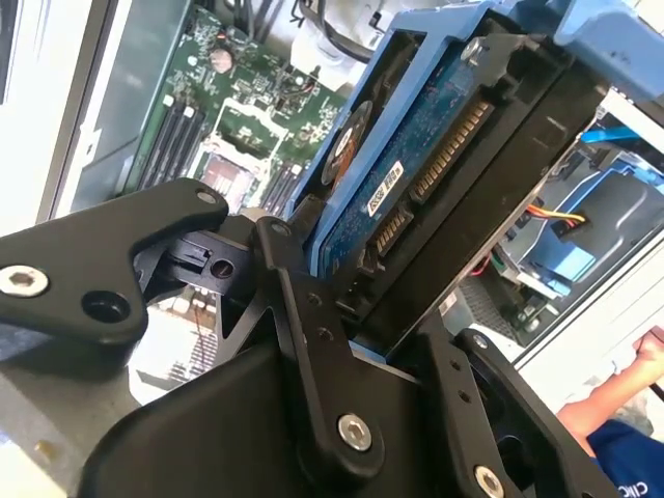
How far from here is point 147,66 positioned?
1.104 ft

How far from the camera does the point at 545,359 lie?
0.374m

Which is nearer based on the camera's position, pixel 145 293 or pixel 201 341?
pixel 145 293

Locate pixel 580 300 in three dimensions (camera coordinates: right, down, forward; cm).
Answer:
(21.3, 4.1, 34.9)

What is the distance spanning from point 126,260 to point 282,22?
0.377 m

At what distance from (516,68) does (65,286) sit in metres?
0.088

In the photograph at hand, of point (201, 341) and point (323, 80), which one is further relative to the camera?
point (201, 341)

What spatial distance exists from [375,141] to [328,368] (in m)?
0.070

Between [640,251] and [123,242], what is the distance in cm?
37.2

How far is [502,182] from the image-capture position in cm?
8.3

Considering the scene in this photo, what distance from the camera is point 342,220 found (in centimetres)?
11.9

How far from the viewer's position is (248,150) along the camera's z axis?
1.393 ft

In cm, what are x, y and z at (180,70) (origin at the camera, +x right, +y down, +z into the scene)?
(-14.6, -17.4, 38.7)

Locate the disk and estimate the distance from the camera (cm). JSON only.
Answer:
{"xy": [436, 176], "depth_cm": 8.9}

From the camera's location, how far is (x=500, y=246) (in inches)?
14.49

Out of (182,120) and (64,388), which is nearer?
(64,388)

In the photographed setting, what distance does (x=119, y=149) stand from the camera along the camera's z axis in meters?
0.374

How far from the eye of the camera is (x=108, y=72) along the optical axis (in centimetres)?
25.5
